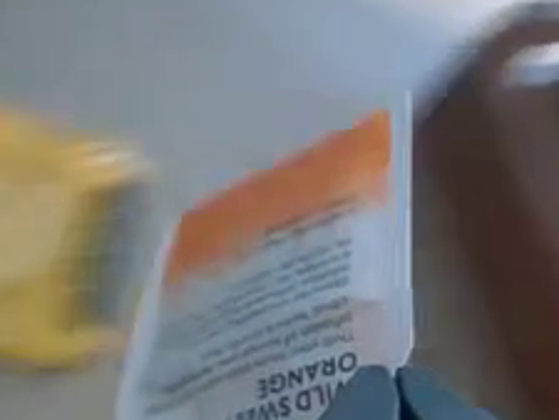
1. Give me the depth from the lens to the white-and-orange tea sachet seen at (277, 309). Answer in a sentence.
The estimated depth of the white-and-orange tea sachet seen at (277, 309) from the camera is 5 in.
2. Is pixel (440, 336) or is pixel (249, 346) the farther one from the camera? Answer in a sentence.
Of pixel (440, 336) and pixel (249, 346), the one farther from the camera is pixel (440, 336).
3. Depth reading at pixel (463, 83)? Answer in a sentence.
Relative to the camera, pixel (463, 83) sits at a depth of 9 in.
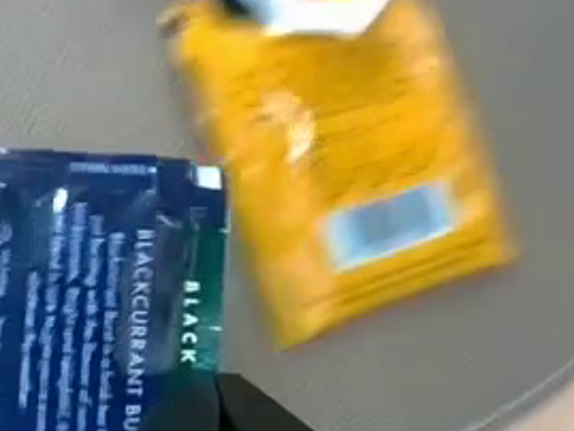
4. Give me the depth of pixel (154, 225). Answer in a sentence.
The estimated depth of pixel (154, 225) from the camera is 5 in.
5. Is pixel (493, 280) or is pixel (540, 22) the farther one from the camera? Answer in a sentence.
Of pixel (493, 280) and pixel (540, 22), the one farther from the camera is pixel (540, 22).
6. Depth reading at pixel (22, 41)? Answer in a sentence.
Relative to the camera, pixel (22, 41) sits at a depth of 6 in.
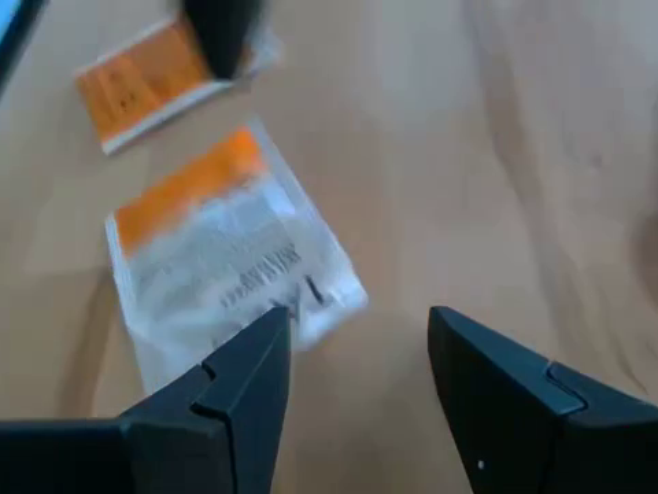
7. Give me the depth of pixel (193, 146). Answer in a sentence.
The estimated depth of pixel (193, 146) from the camera is 6 in.
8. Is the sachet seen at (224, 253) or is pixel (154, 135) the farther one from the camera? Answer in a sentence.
Of the sachet seen at (224, 253) and pixel (154, 135), the one farther from the camera is pixel (154, 135).
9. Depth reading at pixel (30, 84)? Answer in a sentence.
Relative to the camera, pixel (30, 84) sits at a depth of 8 in.
